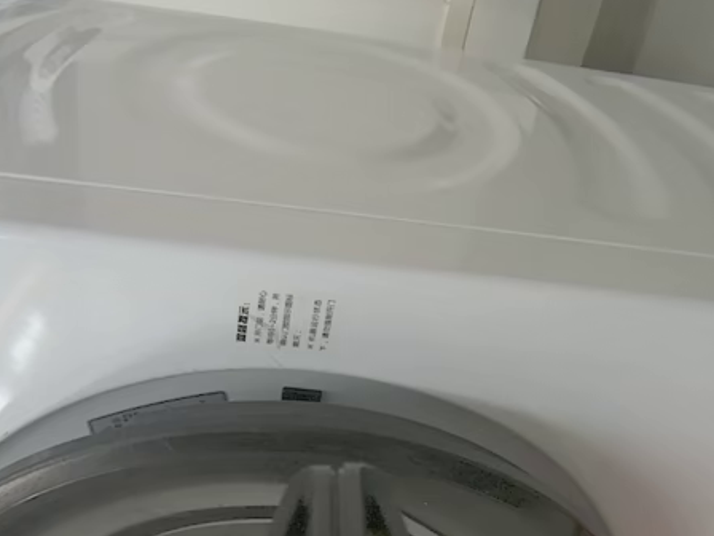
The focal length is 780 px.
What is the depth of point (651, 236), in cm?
43.7
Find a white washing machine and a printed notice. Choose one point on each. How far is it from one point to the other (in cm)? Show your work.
White washing machine: pixel (48, 262), depth ≈ 37.5 cm
Printed notice: pixel (289, 318), depth ≈ 39.0 cm
Gap in the image plane ≈ 11.8 cm
Depth gap = 39.0 - 37.5 = 1.5 cm
Distance = sqrt(gap in the image plane^2 + depth gap^2) = sqrt(11.8^2 + 1.5^2) = 11.9 cm
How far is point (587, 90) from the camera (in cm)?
66.6
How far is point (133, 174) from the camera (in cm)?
43.0
